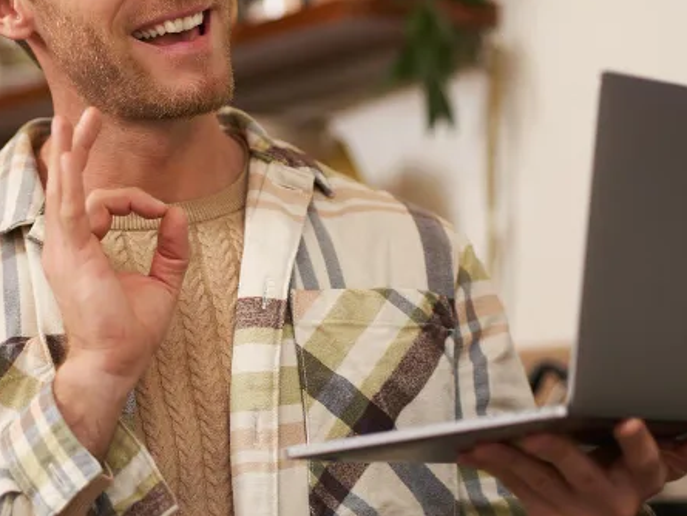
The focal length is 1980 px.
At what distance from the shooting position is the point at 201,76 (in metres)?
1.92

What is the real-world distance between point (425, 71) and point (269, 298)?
1.13m

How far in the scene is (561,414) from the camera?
4.58 ft

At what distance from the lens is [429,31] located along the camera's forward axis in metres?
2.96

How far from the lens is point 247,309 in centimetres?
188

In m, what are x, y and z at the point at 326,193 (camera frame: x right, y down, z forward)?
(-0.02, -0.07, 2.02)

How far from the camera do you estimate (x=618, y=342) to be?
4.67ft

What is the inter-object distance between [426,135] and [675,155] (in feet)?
5.67

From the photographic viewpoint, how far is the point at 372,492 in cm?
187

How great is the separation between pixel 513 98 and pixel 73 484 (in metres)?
1.63

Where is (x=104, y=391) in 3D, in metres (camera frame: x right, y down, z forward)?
(-0.20, 0.11, 1.63)

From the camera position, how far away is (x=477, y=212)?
3.12 m

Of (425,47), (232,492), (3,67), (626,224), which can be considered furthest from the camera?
(3,67)

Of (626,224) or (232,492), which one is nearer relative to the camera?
(626,224)

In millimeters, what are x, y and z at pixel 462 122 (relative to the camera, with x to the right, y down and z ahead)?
(188, -214, 3146)

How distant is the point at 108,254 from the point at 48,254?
10.5 inches

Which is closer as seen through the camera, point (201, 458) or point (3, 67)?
point (201, 458)

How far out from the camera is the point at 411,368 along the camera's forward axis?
1928 millimetres

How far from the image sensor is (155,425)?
1.84 m

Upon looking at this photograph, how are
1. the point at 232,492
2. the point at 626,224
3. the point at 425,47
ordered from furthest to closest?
the point at 425,47 > the point at 232,492 > the point at 626,224

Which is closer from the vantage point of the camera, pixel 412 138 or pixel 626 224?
pixel 626 224

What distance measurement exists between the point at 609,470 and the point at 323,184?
53 cm

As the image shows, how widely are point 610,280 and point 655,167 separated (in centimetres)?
9
